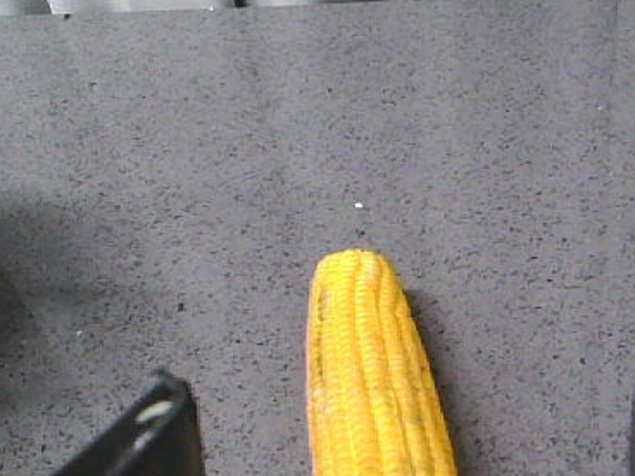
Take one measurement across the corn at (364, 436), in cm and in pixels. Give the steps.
Actual size ≈ 4.8 cm
Edge pixels: (311, 447), (444, 421)
Size in the image = √((444 - 311)² + (447 - 421)²) = 136 px
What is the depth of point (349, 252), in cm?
37.2
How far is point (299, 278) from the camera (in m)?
0.422
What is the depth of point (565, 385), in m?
0.359
